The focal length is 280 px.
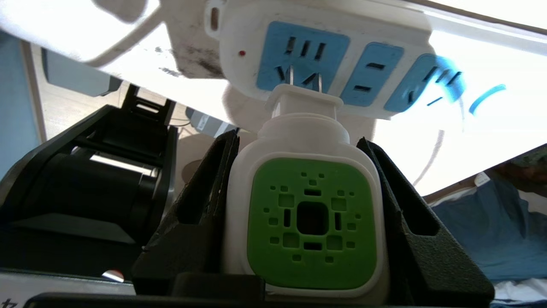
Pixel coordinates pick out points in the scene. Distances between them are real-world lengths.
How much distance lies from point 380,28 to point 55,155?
39.0 centimetres

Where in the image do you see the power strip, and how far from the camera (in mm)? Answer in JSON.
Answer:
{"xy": [324, 55], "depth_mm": 118}

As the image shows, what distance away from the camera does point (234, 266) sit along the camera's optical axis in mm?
76

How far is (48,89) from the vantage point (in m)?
1.122

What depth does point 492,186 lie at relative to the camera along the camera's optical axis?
1009 mm

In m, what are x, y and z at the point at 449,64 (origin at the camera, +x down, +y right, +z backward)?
(-0.041, 0.078, -0.122)

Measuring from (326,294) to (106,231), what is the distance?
0.303m

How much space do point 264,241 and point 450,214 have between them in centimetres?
128.6

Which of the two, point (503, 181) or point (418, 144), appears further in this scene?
point (503, 181)

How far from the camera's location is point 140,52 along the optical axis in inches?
5.94

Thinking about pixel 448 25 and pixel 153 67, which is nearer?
pixel 448 25

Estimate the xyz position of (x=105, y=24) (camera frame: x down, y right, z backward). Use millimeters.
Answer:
(-66, -85, -138)

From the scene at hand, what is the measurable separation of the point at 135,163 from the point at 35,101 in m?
1.066

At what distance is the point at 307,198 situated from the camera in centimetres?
7.9

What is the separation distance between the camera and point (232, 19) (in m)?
0.106

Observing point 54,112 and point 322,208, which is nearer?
point 322,208

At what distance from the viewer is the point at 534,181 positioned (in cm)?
132.8

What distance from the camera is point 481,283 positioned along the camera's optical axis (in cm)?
6.6
